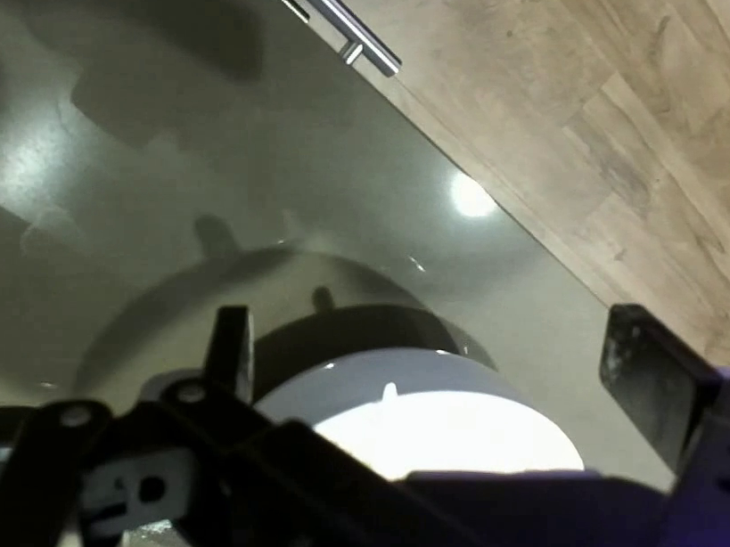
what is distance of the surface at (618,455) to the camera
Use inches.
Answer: 14.9 inches
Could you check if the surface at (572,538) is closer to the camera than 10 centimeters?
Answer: yes
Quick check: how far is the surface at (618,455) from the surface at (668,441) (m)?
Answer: 0.262 meters
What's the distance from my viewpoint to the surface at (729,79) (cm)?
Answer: 135.2 centimeters
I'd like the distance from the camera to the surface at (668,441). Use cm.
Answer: 13.8 centimeters
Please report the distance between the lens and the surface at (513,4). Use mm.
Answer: 1163 millimeters
